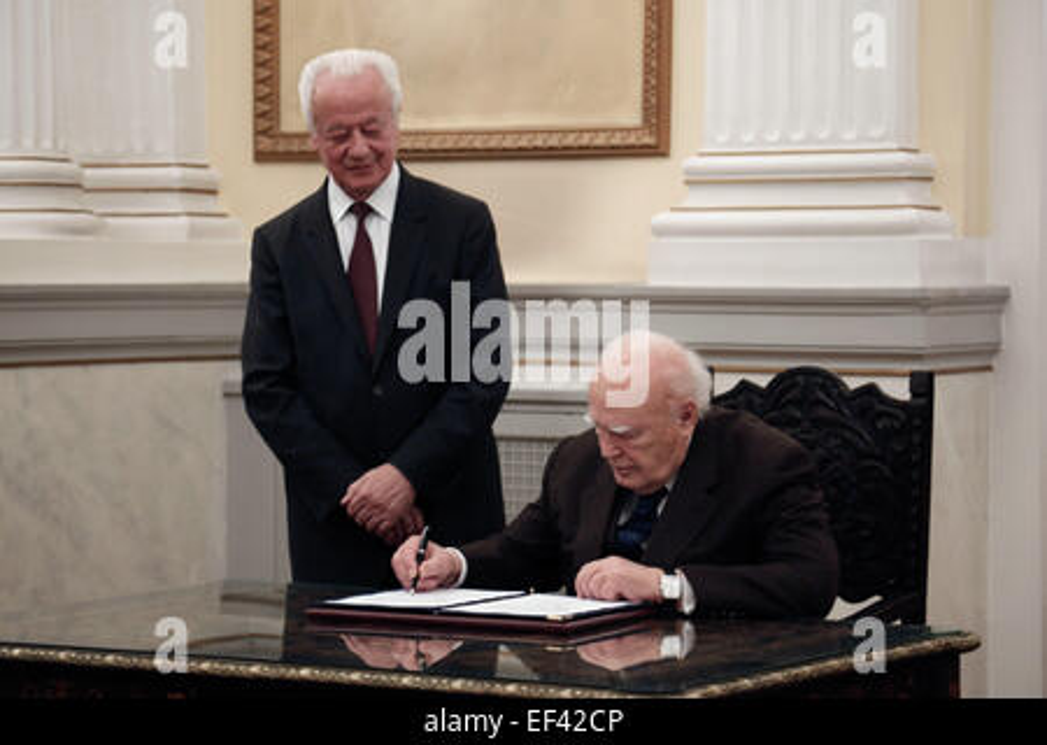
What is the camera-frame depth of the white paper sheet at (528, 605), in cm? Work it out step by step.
Opposite edges: (448, 607), (638, 607)
Physical size parallel to the image plane ≈ 33.3 cm
Size in the image = 638 - 448 = 190 px
Focal length ≈ 2120 px
Distance from the camera = focal length · physical size / size in the image = 2120 · 33.3 / 190 = 371.6 cm
